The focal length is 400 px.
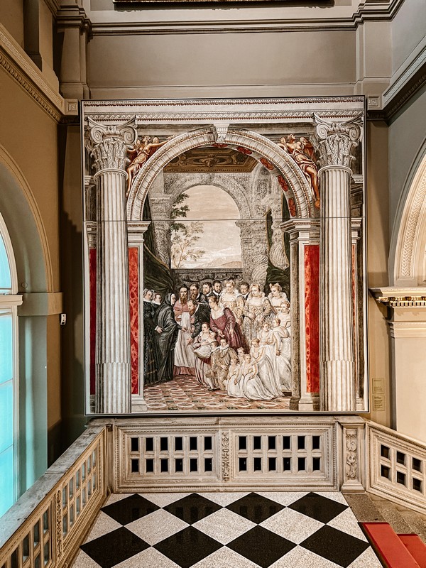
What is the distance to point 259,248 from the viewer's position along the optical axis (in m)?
3.93

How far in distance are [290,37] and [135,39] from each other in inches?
60.4

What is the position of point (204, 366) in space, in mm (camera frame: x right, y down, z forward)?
(-87, 799, 3916)

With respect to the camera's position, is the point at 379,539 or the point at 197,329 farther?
the point at 197,329

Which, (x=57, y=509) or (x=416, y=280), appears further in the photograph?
(x=416, y=280)

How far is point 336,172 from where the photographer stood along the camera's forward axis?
153 inches

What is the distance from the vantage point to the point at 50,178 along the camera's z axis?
377 cm

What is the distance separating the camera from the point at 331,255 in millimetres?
3883

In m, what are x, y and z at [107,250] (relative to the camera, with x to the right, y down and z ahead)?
(-1.02, -0.32, 3.88)

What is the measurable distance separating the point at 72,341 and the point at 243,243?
77.0 inches

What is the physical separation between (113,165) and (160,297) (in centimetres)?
136

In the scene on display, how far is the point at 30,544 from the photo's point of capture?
7.23 feet

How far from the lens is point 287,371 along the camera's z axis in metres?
3.94

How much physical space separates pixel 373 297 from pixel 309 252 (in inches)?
31.6

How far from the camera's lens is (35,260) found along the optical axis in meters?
3.59

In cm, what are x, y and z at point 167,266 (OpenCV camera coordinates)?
(-44, -17, 392)

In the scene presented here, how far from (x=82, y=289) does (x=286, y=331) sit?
6.80 ft

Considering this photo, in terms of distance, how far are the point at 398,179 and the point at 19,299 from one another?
3.66 m

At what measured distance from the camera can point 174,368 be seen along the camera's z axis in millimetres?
3908

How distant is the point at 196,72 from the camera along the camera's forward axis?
4.01 metres

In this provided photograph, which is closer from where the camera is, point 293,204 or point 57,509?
point 57,509
